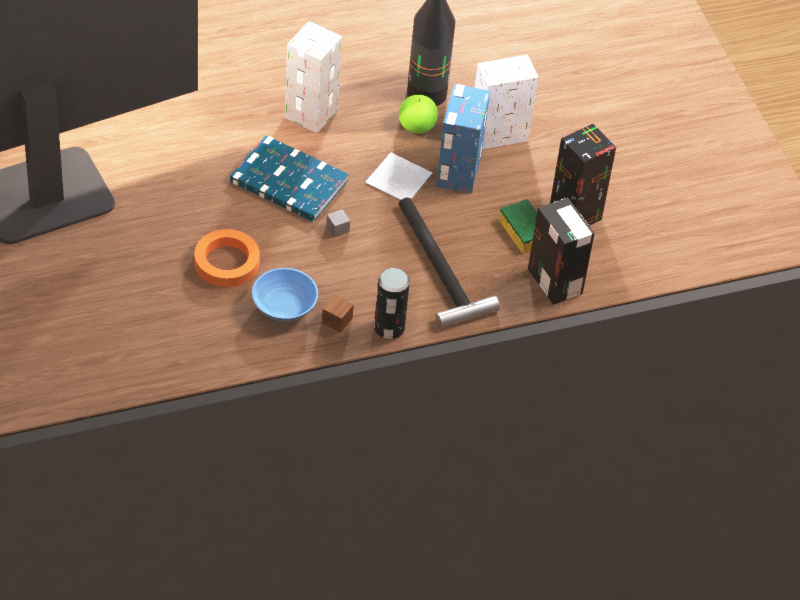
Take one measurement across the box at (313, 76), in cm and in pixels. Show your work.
Real size ≈ 9.9 cm
Endpoints: (286, 75), (339, 78)
Apparent size = √((339 − 286)² + (78 − 75)²) = 53 px
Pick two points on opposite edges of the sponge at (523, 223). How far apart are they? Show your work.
Real size ≈ 6.1 cm
Endpoints: (509, 233), (536, 214)
Apparent size = √((536 − 509)² + (233 − 214)²) = 33 px
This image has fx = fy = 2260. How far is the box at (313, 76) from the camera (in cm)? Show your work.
Distance = focal length × real size ÷ apparent size = 2260 × 9.9 ÷ 53 = 422.2 cm
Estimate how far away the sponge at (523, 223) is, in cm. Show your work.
Distance = focal length × real size ÷ apparent size = 2260 × 6.1 ÷ 33 = 417.8 cm
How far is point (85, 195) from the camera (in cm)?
400.4
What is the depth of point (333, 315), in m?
3.833
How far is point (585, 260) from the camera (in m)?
3.871
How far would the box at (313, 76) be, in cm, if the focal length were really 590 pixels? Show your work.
Distance = focal length × real size ÷ apparent size = 590 × 9.9 ÷ 53 = 110.2 cm
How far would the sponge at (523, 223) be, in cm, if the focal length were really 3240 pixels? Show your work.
Distance = focal length × real size ÷ apparent size = 3240 × 6.1 ÷ 33 = 598.9 cm
